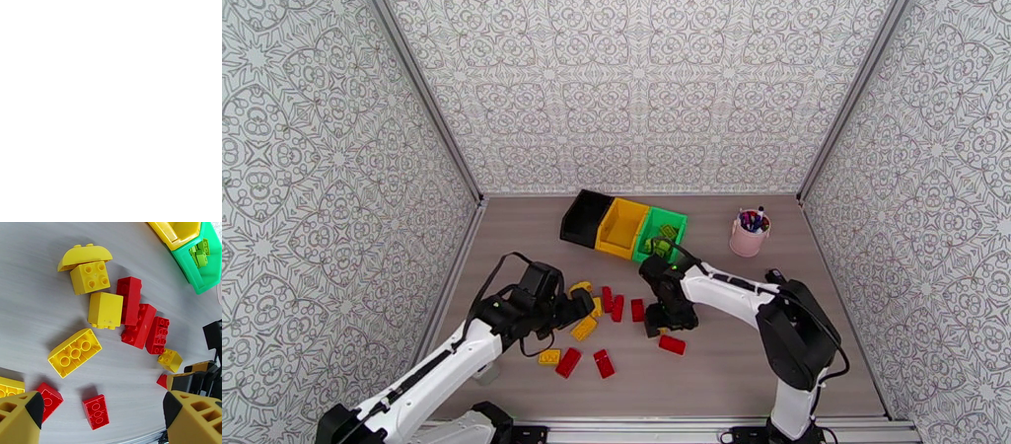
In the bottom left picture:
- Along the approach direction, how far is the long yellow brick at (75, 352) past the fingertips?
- Estimated 9.5 cm.
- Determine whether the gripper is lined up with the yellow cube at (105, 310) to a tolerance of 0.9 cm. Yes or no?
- no
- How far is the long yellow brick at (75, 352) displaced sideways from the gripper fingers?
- Probably 3.1 cm to the left.
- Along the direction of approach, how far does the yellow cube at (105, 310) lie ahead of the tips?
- About 11.4 cm along the axis.
